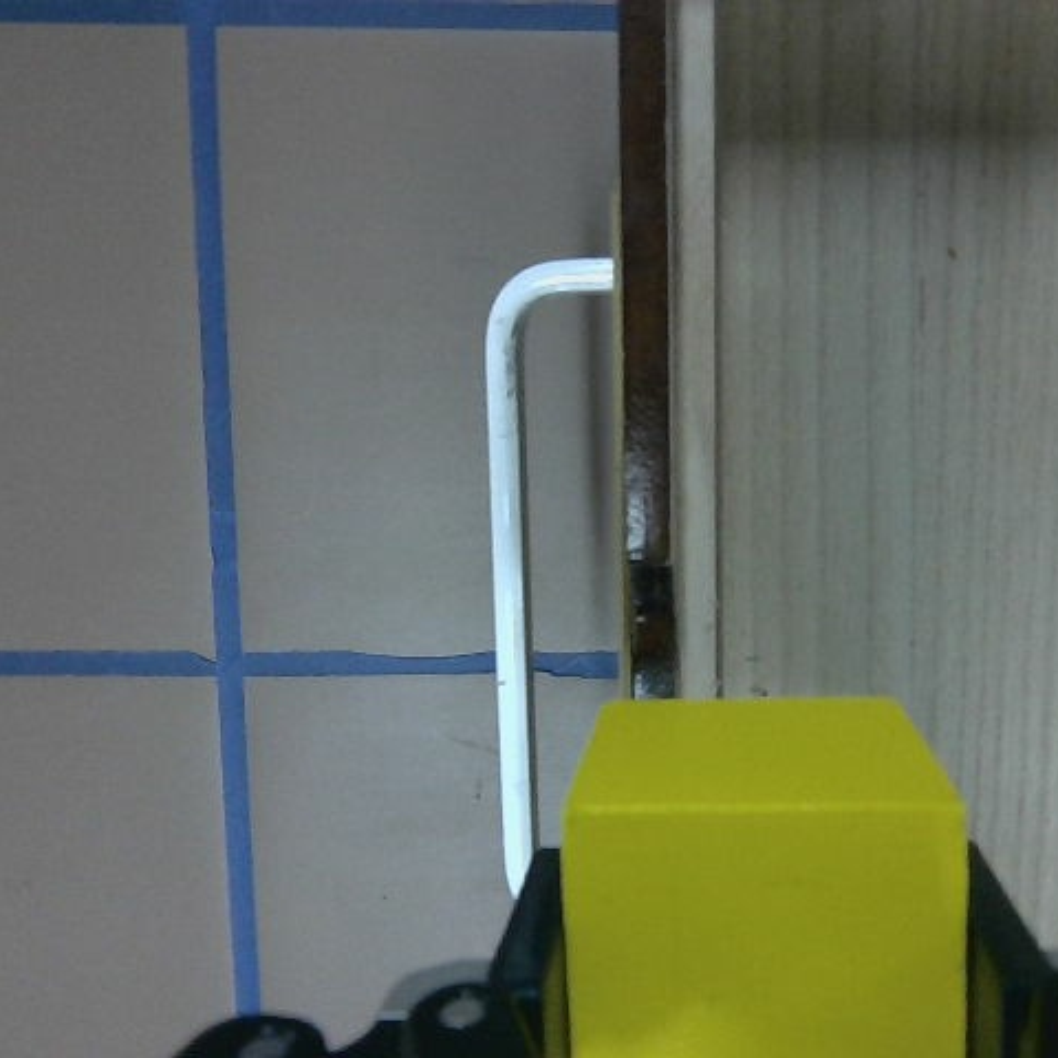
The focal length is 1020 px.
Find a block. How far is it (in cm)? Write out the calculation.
Pixel: (765, 869)
Edge pixels: (563, 878), (966, 878)
Apparent size = 966 - 563 = 403 px
Actual size ≈ 5.2 cm
Distance from the camera = focal length * actual size / apparent size = 1020 * 5.2 / 403 = 13.2 cm
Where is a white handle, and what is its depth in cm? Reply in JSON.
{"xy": [589, 274], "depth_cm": 24.3}
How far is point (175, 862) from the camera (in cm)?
41.2
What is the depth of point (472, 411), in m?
0.391
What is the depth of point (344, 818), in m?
0.412
